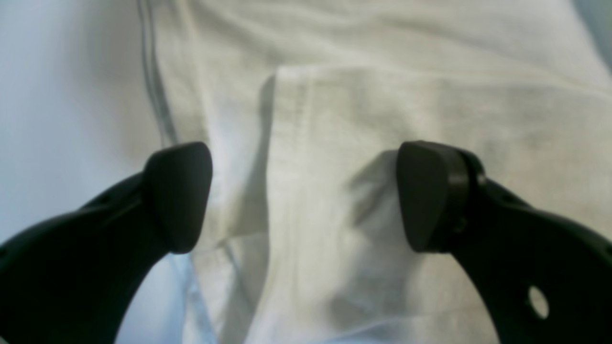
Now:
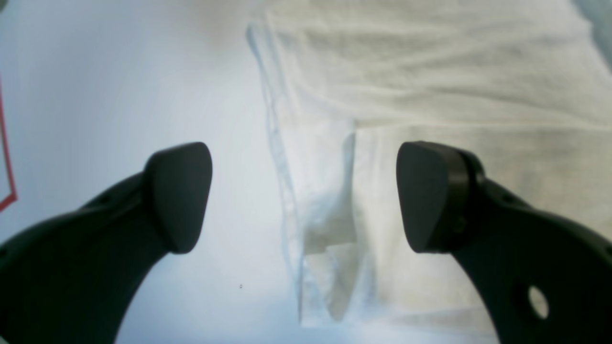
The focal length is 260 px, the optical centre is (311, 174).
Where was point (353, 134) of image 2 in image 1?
[274, 73]
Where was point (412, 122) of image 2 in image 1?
[356, 63]
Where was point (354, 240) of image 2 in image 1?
[265, 227]
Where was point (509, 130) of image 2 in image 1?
[476, 83]
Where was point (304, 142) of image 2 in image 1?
[203, 82]
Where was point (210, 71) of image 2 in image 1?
out of view
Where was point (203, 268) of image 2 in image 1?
hidden
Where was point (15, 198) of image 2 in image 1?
out of view
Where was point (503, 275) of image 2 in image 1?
on the gripper
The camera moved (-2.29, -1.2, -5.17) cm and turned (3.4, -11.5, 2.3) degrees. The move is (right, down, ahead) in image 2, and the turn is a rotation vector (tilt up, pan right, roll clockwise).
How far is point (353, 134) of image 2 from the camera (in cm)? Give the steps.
Same point in image 1: (274, 73)
Lens distortion: small
Corrected for the turn = (274, 73) rotated by (-3.4, 11.5, -2.3) degrees = (323, 92)
Shift in y = 92 - 134 = -42 px
Pixels from centre = 92 - 174 = -82 px
Depth = (focal length * move down - pixels from centre * move ahead) / shift = (260 * (-1.2) - (-82) * (-5.17)) / (-42) = (-312 - 423.94) / (-42) = -735.94 / (-42) = 17.5 cm
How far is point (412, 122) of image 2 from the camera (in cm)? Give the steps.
Same point in image 1: (356, 63)
Lens distortion: small
Corrected for the turn = (356, 63) rotated by (-3.4, 11.5, -2.3) degrees = (406, 73)
Shift in y = 73 - 122 = -49 px
Pixels from centre = 73 - 174 = -101 px
Depth = (focal length * move down - pixels from centre * move ahead) / shift = (260 * (-1.2) - (-101) * (-5.17)) / (-49) = (-312 - 522.17) / (-49) = -834.17 / (-49) = 17.0 cm
